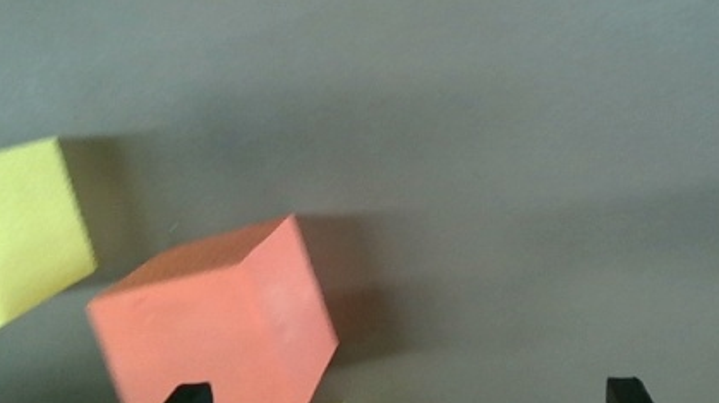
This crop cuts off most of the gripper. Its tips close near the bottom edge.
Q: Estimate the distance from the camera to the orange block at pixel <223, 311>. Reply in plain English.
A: Roughly 226mm.
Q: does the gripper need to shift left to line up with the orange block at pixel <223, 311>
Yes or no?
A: yes
